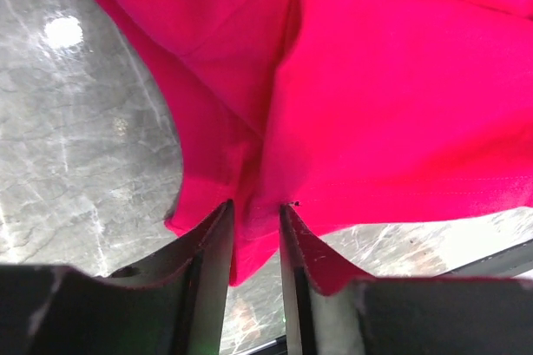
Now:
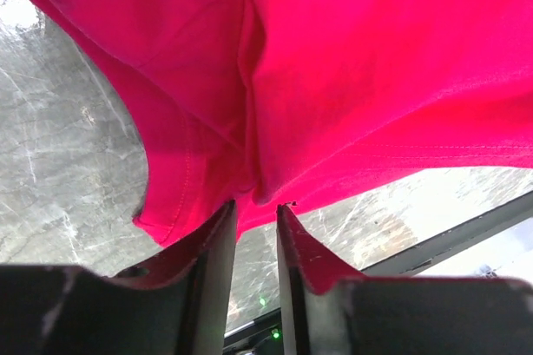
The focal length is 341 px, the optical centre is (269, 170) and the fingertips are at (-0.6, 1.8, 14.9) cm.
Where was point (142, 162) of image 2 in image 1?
[174, 157]
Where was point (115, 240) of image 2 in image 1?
[141, 240]
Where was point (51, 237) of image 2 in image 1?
[78, 231]
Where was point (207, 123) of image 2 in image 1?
[245, 121]
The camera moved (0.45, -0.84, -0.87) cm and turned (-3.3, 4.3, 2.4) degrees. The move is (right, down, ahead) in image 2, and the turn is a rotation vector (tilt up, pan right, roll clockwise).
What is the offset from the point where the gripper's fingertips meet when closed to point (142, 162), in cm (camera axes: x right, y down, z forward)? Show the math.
Same point in image 1: (174, 157)
Lens distortion: small
Without the rotation = (174, 157) rotated by (3.3, -4.3, -2.4) degrees = (144, 141)
Shift in y = 141 - 162 = -21 px
Pixels from centre = 141 - 170 = -29 px
Depth = (focal length × move down - pixels from centre × move ahead) / shift = (341 × (-0.84) - (-29) × (-0.87)) / (-21) = (-286.44 - 25.23) / (-21) = -311.67 / (-21) = 14.8 cm
Right of the camera = (x - centre x) × depth / focal length = (142 - 269) × 14.8 / 341 = -5.5 cm
Down from the camera = (y - centre y) × depth / focal length = (162 - 170) × 14.8 / 341 = -0.3 cm
Offset = (right, down, depth) - fingertips = (-5.5, -0.3, 14.8) - (-0.6, 1.8, 14.9) = (-4.9, -2.1, -0.1) cm
If I closed now, would that point be between the fingertips? maybe
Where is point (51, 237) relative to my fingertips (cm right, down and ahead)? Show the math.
Same point in image 1: (78, 231)
Lens distortion: small
Without the rotation = (78, 231) rotated by (3.3, -4.3, -2.4) degrees = (47, 222)
Shift in y = 222 - 237 = -15 px
Pixels from centre = 222 - 170 = 52 px
Depth = (focal length × move down - pixels from centre × move ahead) / shift = (341 × (-0.84) - 52 × (-0.87)) / (-15) = (-286.44 - (-45.24)) / (-15) = -241.2 / (-15) = 16.1 cm
Right of the camera = (x - centre x) × depth / focal length = (51 - 269) × 16.1 / 341 = -10.3 cm
Down from the camera = (y - centre y) × depth / focal length = (237 - 170) × 16.1 / 341 = 3.2 cm
Offset = (right, down, depth) - fingertips = (-10.3, 3.2, 16.1) - (-0.6, 1.8, 14.9) = (-9.7, 1.4, 1.2) cm
If I closed now, would that point be between the fingertips? no
